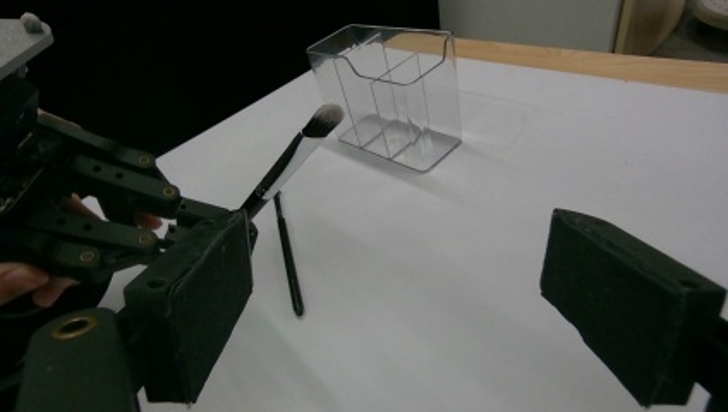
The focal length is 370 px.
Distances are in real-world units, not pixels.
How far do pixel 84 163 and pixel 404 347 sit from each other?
19.1 cm

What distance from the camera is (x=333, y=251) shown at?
0.29 metres

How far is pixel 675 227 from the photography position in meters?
0.23

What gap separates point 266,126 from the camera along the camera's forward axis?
1.560 ft

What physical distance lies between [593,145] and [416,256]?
178 millimetres

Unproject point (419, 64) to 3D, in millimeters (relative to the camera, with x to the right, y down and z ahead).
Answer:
(49, -121, 321)

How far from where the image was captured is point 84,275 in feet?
0.51

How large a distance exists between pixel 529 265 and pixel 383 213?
117 mm

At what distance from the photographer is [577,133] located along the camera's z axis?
319mm

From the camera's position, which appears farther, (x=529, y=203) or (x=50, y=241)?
(x=529, y=203)

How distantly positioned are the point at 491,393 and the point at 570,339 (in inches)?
2.09

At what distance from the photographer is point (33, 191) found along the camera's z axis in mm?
159

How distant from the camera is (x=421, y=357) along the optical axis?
8.36 inches

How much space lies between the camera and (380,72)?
35.8cm

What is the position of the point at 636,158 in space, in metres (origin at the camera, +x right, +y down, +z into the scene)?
(0.207, -0.035, 0.281)

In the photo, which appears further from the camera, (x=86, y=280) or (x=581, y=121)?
(x=581, y=121)

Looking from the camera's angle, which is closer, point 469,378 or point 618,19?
point 469,378

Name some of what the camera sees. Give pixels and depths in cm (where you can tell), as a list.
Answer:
- brush (296,155): 12.8 cm
- clear divided organizer (390,95)
